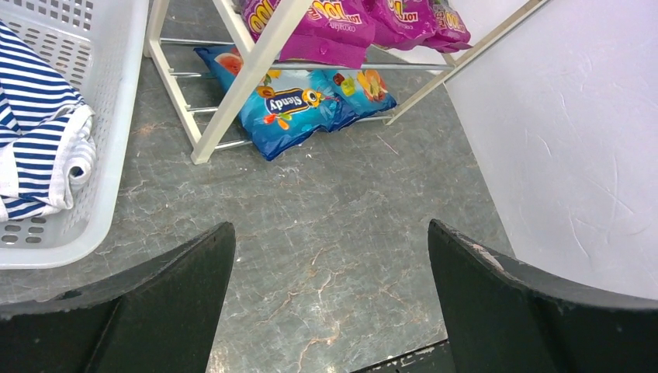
Is my end effector aligned on the magenta grape candy bag located at column 403, row 17 inside 2 inches? Reply YES or NO.
NO
